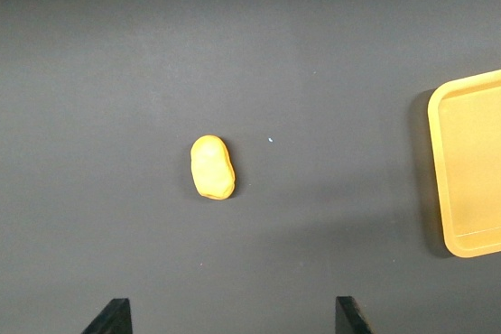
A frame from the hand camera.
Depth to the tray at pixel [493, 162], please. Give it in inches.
20.4 inches
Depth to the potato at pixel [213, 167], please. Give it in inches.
18.9 inches
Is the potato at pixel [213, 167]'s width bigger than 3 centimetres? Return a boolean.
true
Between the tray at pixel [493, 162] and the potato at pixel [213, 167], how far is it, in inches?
16.3 inches
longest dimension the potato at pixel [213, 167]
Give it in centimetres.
9.3 centimetres
